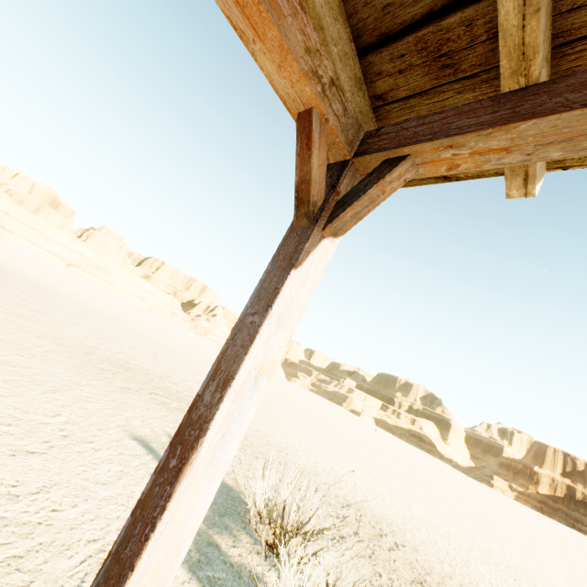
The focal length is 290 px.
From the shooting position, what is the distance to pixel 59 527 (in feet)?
8.48

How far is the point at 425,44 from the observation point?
1.20 meters

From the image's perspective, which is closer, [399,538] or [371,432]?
[399,538]

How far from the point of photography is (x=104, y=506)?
3.09 meters

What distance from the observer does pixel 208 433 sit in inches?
41.1

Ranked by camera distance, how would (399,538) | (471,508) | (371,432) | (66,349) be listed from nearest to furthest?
(399,538), (66,349), (471,508), (371,432)

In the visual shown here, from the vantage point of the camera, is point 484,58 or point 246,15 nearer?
point 246,15

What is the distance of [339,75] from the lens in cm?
131

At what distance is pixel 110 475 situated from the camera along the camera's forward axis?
365 cm

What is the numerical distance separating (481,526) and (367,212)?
18.5 meters

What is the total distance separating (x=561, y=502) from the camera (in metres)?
61.9

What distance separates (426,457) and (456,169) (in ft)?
261

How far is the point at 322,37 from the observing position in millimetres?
1236

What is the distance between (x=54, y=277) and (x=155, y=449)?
36.0m

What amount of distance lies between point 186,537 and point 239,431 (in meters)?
0.38

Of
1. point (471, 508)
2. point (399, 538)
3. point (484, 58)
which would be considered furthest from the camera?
point (471, 508)

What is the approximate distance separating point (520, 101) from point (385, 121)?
66cm

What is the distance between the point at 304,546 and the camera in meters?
3.95

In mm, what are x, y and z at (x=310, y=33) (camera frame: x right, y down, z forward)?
(64, -985, 1112)

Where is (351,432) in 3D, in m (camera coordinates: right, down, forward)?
(5.70, 13.59, 28.70)

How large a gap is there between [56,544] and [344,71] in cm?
394

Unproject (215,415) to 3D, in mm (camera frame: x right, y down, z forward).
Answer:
(-283, 442, 1059)

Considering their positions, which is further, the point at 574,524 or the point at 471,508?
the point at 574,524
